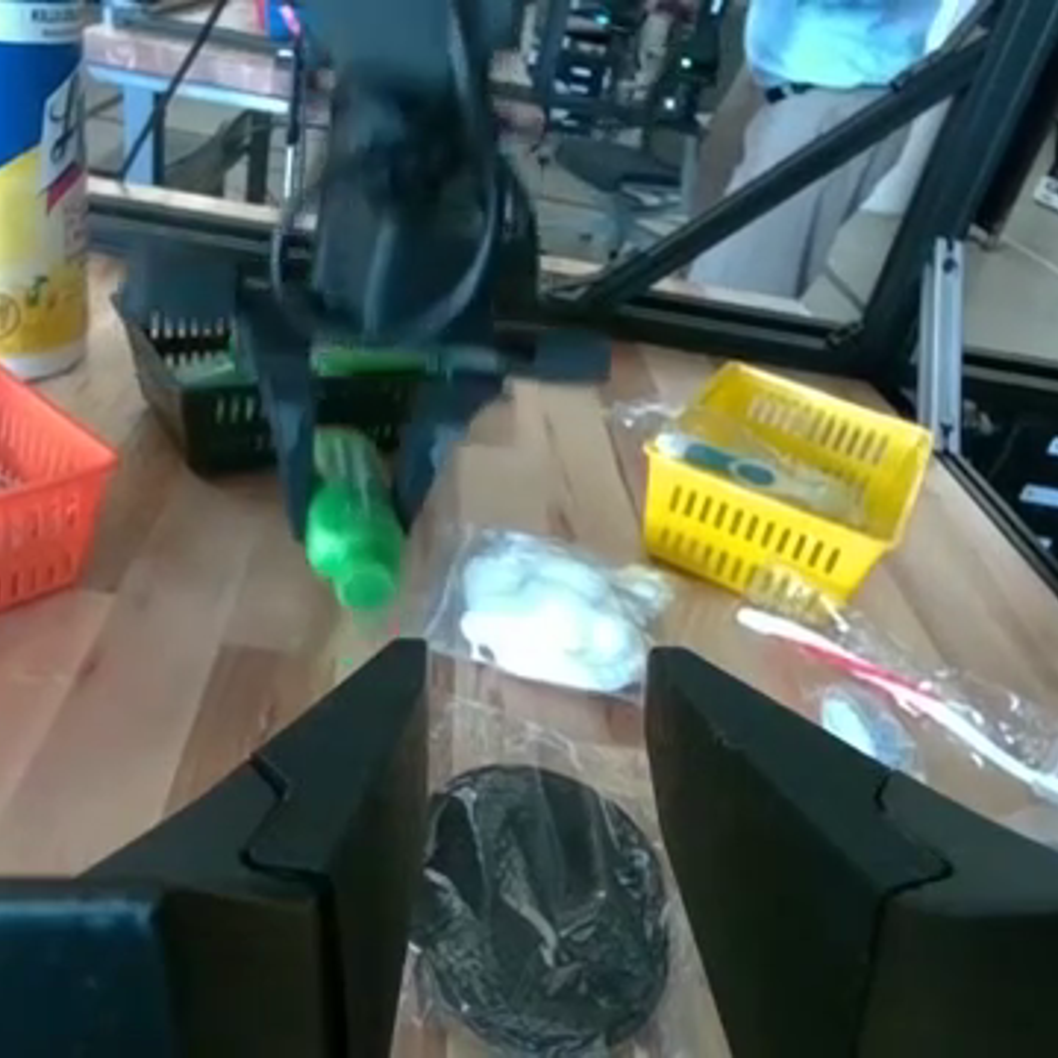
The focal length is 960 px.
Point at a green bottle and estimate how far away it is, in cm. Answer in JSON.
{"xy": [345, 536], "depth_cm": 35.6}
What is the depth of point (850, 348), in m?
0.70
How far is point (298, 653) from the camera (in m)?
0.35
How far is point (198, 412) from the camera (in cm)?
41.8
